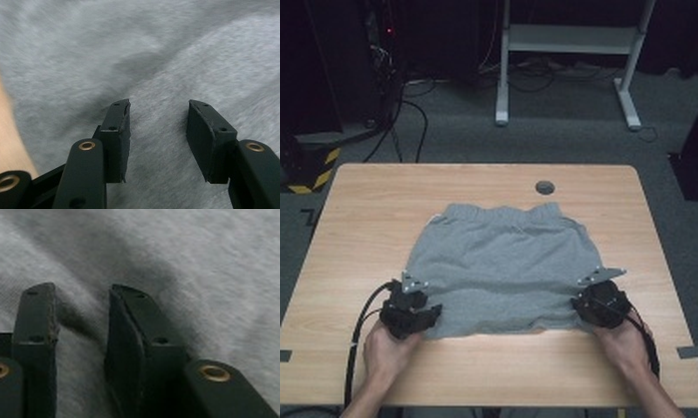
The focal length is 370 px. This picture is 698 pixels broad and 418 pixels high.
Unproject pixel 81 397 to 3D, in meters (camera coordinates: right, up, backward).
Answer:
(-0.016, -0.022, -0.097)

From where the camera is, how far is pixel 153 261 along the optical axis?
0.385ft

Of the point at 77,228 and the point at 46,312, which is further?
the point at 77,228

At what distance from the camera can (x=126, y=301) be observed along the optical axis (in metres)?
0.093

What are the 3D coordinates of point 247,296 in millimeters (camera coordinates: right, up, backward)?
(31, 5, -121)

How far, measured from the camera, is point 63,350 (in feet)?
0.333

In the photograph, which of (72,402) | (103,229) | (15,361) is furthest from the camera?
(103,229)

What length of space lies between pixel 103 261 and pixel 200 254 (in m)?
0.031

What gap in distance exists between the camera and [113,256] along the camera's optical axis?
116 millimetres

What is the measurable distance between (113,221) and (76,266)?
23mm

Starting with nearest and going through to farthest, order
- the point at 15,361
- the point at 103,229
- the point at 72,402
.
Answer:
the point at 15,361 → the point at 72,402 → the point at 103,229

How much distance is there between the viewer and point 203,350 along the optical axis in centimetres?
11.3

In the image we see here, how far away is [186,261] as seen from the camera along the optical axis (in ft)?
0.395

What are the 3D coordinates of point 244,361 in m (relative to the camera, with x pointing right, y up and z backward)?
(0.028, -0.014, -0.112)

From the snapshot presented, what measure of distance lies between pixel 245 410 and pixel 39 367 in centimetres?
3.9

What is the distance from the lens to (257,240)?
0.131 meters

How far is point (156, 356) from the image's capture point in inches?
3.02

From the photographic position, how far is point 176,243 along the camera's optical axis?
122 mm

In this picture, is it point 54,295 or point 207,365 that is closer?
point 207,365

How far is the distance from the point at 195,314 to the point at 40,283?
4.7 centimetres

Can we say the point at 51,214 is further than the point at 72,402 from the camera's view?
Yes

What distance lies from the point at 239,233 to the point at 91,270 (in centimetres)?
5.1
